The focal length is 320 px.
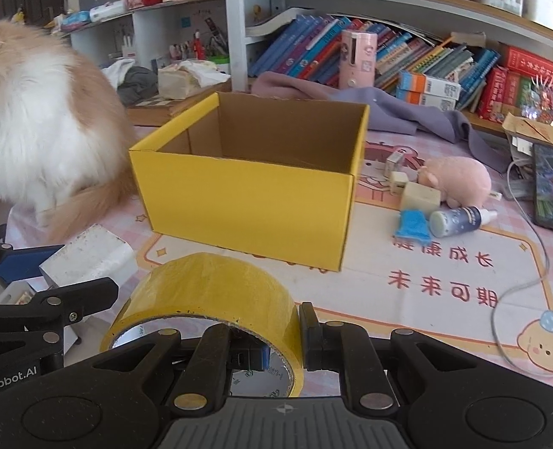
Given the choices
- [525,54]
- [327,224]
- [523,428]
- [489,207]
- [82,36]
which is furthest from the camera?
[82,36]

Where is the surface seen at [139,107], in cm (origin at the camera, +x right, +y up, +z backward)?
(-33.4, 28.7, -68.0)

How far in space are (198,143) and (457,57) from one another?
0.647m

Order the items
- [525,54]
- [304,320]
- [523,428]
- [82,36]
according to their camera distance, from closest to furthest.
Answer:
[523,428], [304,320], [525,54], [82,36]

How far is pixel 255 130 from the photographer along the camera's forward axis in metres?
0.500

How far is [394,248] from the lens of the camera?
359mm

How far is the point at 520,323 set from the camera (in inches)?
10.18

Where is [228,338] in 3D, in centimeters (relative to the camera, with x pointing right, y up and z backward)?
(-1.4, -3.4, -8.8)

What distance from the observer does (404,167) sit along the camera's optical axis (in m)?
0.516

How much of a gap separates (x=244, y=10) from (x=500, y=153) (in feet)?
2.314

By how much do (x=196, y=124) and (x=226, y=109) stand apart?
0.263 feet

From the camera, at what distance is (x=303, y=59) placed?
0.762 meters

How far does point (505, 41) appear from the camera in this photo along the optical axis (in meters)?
0.591

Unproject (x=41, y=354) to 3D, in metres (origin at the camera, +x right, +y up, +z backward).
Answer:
(-0.087, -0.047, -0.085)

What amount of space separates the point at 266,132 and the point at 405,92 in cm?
39.1

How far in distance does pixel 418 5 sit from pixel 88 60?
733 mm

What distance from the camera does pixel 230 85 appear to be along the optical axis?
0.821 metres

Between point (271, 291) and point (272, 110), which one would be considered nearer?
point (271, 291)

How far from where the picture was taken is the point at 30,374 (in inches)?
3.25

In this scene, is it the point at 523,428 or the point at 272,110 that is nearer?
the point at 523,428

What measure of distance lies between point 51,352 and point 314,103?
0.440 metres

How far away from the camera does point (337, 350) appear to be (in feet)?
0.300

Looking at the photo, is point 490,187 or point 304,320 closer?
point 304,320
